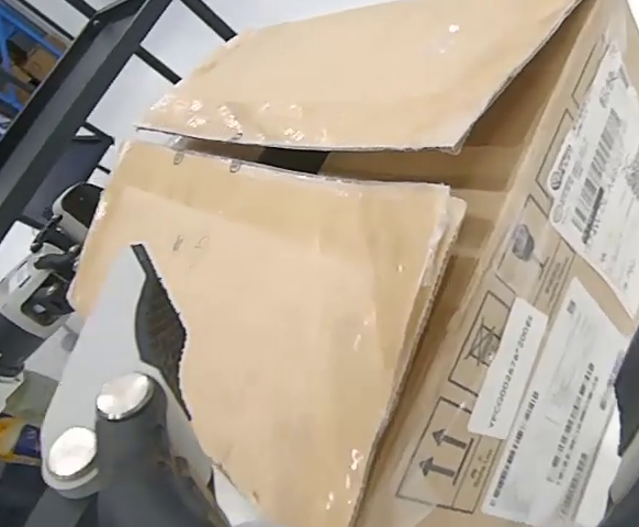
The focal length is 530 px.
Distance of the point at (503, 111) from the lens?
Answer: about 19.3cm
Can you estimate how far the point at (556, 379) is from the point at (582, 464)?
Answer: about 6.7cm
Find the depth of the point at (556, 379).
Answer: about 21.7cm
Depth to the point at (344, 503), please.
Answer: about 16.7cm
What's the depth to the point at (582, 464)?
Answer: about 25.3cm
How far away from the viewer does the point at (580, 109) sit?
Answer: about 19.0cm
